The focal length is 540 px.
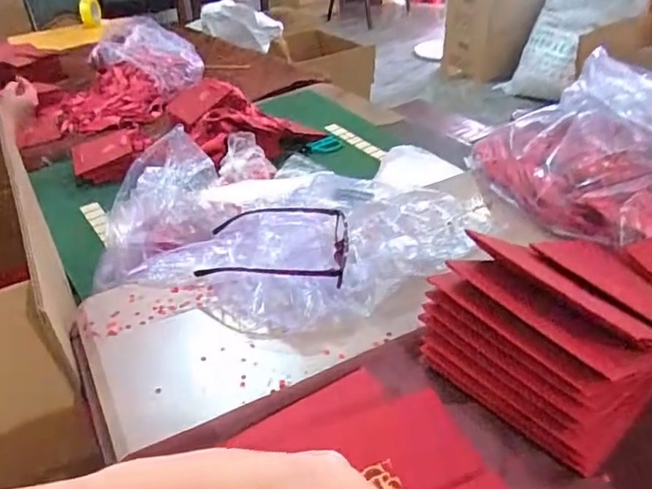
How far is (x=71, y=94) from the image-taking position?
1.64 metres

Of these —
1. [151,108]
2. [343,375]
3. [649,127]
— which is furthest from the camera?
[151,108]

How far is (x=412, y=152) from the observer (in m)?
0.97

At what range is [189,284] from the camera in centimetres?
53.7

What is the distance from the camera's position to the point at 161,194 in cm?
66.8

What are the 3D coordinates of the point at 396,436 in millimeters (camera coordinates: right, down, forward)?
(48, 133, 377)

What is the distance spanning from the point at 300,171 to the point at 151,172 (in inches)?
17.83

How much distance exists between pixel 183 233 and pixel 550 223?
0.43 meters

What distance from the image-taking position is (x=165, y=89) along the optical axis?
63.88 inches

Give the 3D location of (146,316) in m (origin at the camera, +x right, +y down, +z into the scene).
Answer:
(-0.172, 0.070, 0.505)

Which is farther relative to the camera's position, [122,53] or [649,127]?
[122,53]

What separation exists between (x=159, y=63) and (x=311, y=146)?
669mm

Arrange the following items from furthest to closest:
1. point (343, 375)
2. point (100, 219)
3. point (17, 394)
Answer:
point (100, 219)
point (17, 394)
point (343, 375)

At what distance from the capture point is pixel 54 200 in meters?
1.16

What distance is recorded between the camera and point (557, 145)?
65.4 cm

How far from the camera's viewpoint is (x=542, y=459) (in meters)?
0.40

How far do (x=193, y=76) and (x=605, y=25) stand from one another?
6.404ft

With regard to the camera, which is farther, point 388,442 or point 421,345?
point 421,345

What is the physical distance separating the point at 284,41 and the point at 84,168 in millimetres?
1460

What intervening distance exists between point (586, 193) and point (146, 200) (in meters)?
0.51

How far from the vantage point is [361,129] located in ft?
5.87

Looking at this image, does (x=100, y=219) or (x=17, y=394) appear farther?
(x=100, y=219)

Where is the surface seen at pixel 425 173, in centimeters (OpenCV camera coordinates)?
(17.2, -12.4, 95.7)
